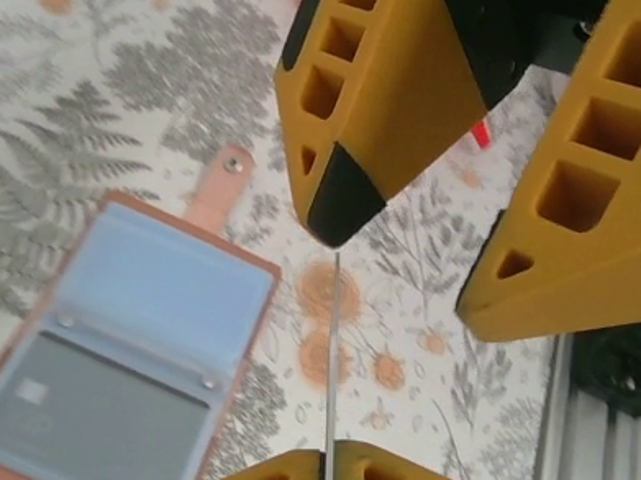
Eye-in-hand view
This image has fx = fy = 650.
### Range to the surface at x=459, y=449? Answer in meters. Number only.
0.353

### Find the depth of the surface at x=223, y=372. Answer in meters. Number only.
0.316

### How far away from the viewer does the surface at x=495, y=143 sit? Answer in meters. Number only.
0.497

